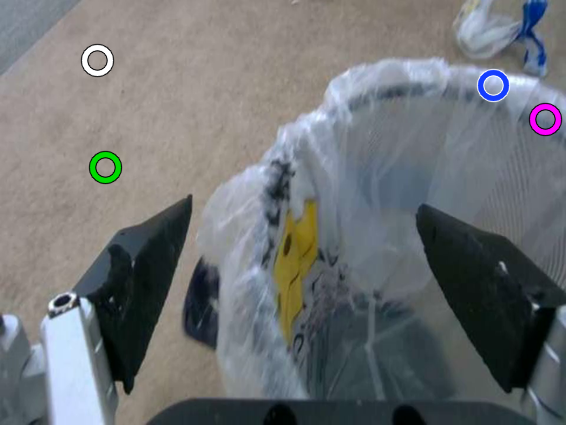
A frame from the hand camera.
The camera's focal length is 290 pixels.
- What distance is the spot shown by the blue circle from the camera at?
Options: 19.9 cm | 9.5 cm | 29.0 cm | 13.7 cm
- 19.9 cm
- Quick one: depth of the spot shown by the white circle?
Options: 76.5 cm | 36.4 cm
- 76.5 cm
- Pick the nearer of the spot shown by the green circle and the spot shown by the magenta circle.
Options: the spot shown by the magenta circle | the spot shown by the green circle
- the spot shown by the magenta circle
